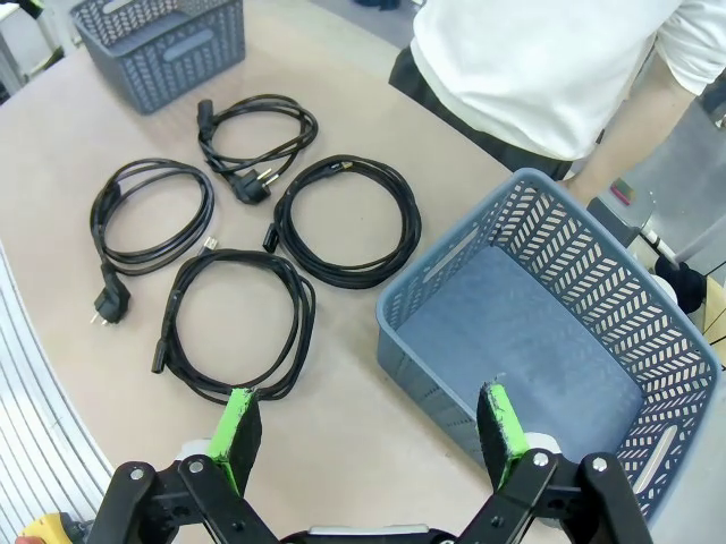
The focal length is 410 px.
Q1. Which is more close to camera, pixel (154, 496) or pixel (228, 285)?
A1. pixel (154, 496)

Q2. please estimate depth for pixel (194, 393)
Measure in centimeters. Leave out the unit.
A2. 37.7

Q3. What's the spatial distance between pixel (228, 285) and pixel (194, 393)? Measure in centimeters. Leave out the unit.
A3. 12.2

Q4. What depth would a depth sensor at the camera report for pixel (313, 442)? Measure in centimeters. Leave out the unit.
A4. 36.7

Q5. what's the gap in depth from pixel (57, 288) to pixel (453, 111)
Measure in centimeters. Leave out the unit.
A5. 14.1

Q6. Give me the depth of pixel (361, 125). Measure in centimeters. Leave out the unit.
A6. 54.0

